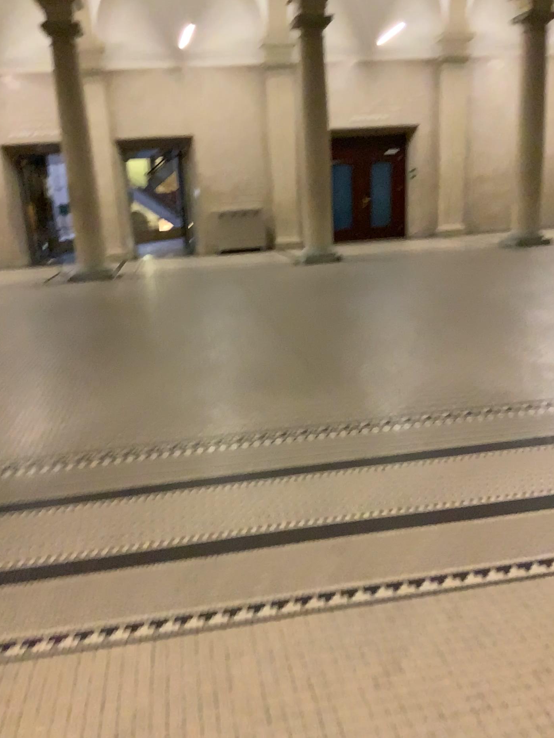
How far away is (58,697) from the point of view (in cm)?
178

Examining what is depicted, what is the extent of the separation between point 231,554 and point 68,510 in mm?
896

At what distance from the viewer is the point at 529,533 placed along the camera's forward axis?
2345 mm

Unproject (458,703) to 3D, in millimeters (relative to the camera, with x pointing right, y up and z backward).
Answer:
(482, -893, -1696)

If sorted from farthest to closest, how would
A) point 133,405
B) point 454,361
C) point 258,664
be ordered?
point 454,361, point 133,405, point 258,664

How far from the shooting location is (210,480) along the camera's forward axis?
123 inches

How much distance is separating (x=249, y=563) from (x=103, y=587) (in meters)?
0.53

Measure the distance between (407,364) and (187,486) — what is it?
2.35 metres

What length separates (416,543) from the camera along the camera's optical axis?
2.39 m

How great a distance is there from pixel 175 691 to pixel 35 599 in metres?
0.67

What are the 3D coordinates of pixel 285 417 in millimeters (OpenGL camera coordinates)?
(52, -306, -3957)

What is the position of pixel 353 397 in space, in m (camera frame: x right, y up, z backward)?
(0.52, -0.19, -4.31)

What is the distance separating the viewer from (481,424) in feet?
11.6

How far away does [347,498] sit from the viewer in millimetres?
2847

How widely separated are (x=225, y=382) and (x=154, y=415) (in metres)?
0.77

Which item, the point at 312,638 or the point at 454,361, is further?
the point at 454,361

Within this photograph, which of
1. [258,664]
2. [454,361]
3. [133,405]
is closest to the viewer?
[258,664]

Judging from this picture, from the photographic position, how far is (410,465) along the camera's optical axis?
3.13 m

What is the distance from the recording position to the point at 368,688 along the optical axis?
5.77ft

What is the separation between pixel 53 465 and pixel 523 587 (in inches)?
92.5

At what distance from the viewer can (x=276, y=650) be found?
6.15 ft

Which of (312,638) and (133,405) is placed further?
(133,405)
